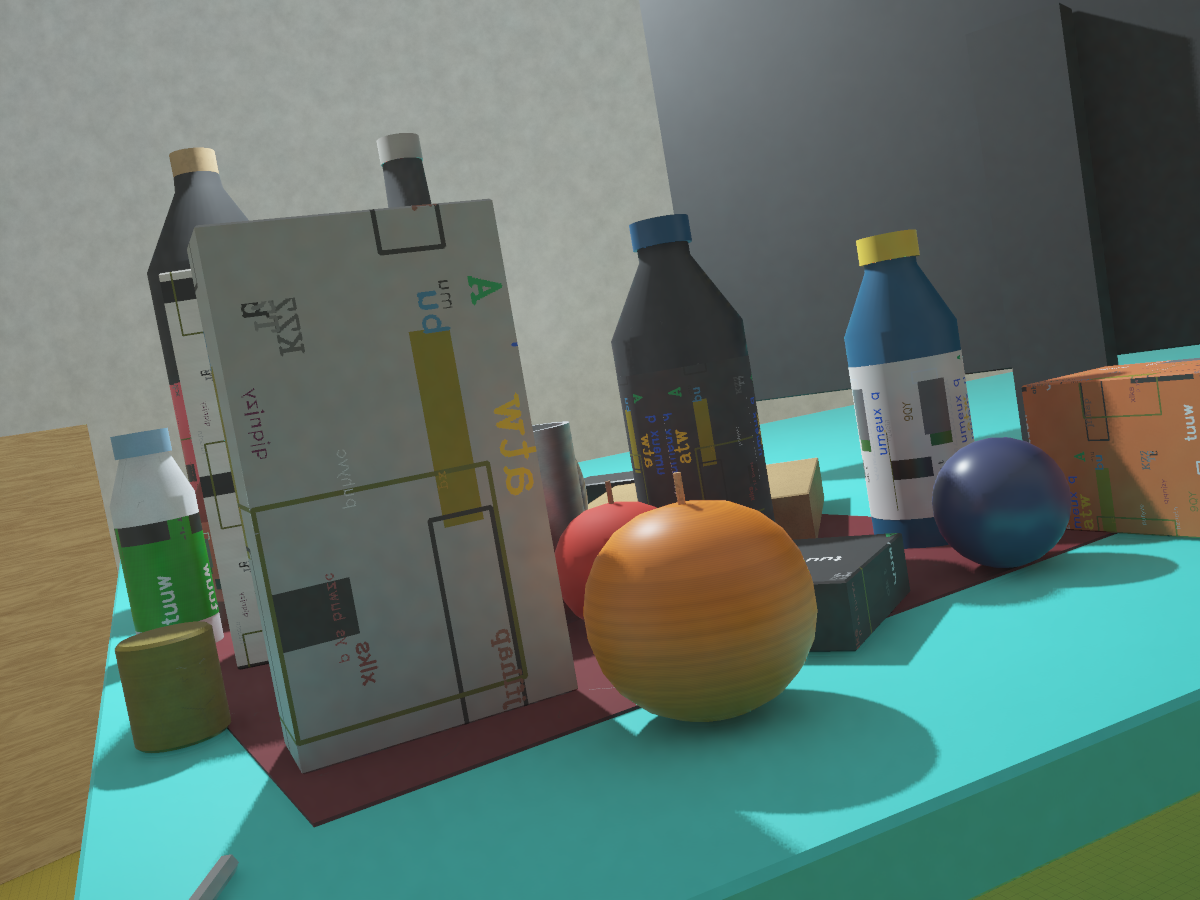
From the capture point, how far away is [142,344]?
3.750 m

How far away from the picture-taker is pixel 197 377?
0.501 metres

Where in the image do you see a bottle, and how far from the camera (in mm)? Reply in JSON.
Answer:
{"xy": [160, 536], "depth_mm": 569}

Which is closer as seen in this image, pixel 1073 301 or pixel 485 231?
pixel 485 231

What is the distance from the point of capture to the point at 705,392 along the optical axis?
0.498 metres

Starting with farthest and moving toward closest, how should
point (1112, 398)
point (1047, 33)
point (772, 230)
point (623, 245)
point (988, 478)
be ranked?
point (623, 245) → point (772, 230) → point (1047, 33) → point (1112, 398) → point (988, 478)

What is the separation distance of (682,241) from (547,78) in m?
3.453

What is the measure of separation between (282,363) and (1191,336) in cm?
52.8

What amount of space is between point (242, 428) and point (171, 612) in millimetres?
281

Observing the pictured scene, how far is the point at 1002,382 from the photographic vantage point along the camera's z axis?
59.37 inches

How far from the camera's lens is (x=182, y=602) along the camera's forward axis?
1.884ft

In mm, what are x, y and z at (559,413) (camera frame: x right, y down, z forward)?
(-148, -133, 3822)

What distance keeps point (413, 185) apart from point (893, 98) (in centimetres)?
33.3

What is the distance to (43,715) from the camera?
192.6 centimetres

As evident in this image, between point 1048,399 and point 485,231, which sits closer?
point 485,231

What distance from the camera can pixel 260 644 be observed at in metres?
0.511

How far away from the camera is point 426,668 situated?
1.184 ft

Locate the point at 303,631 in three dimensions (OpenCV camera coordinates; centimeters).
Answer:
(-9.7, 6.0, 34.4)
